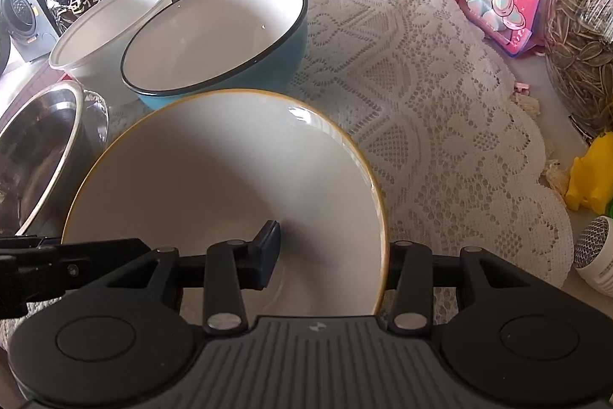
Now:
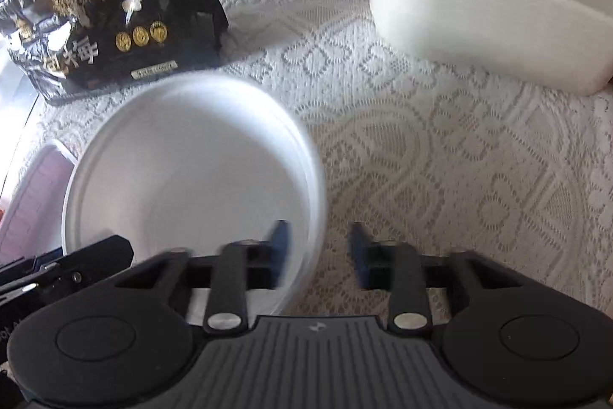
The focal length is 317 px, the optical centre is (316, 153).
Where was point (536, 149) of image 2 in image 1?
[360, 0]
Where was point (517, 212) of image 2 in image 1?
[333, 27]
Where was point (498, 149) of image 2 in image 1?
[326, 3]
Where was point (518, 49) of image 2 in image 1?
out of view
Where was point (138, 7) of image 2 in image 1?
out of view
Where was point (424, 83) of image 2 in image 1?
out of view
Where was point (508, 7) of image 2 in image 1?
out of view
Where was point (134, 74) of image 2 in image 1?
hidden
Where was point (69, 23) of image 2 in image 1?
out of view
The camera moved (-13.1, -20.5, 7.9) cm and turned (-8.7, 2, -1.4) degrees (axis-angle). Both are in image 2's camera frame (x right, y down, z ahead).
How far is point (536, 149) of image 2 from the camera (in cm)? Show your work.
Same point in image 1: (360, 0)
Lens distortion: too large to triangulate
Depth ≈ 20.5 cm
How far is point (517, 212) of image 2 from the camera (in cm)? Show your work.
Same point in image 1: (333, 27)
Lens distortion: too large to triangulate
Depth ≈ 18.8 cm
